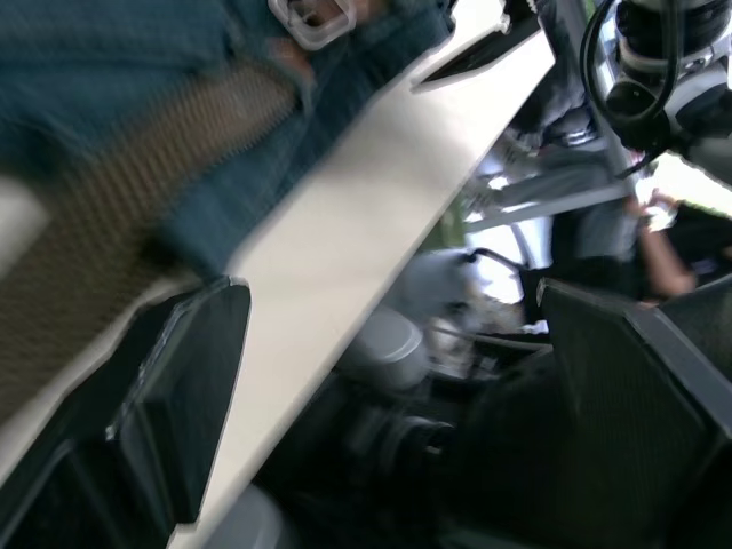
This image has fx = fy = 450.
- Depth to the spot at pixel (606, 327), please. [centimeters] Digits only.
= 7.7
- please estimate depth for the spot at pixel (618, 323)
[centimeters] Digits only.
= 7.4
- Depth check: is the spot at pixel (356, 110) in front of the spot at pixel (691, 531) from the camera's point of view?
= no
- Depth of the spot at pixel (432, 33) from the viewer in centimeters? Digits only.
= 27.1
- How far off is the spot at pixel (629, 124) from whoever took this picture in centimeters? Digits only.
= 33.9
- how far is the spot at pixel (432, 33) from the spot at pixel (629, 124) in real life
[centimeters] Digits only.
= 17.8
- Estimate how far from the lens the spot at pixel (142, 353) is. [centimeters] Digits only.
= 6.2
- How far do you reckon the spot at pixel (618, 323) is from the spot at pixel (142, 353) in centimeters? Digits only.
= 7.4
